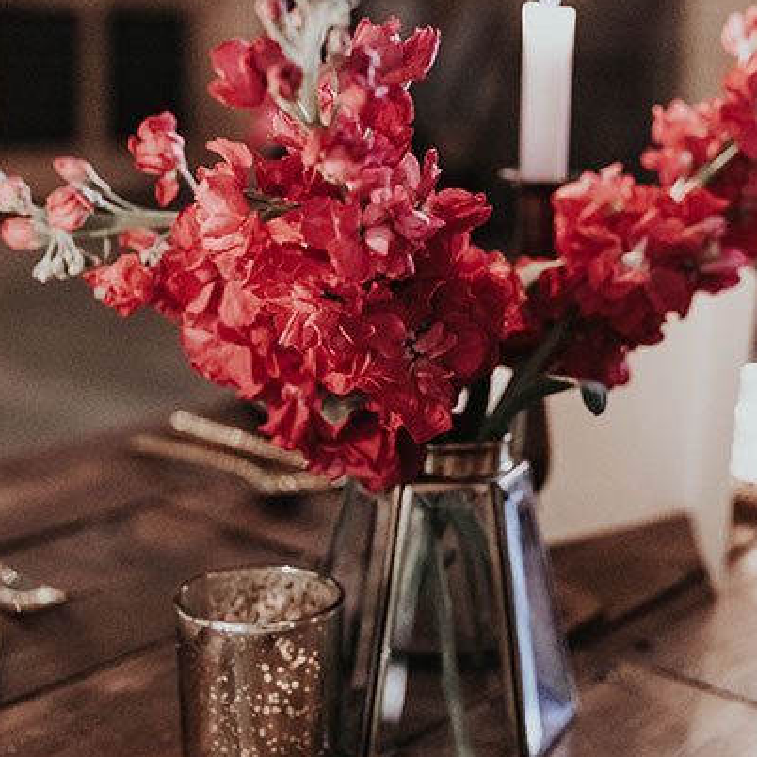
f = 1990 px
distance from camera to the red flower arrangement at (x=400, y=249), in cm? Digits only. 73.1
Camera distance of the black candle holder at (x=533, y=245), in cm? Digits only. 88.1
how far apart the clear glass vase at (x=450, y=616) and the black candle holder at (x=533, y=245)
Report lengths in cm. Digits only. 16.6
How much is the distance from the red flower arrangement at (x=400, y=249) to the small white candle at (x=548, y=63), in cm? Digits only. 15.8
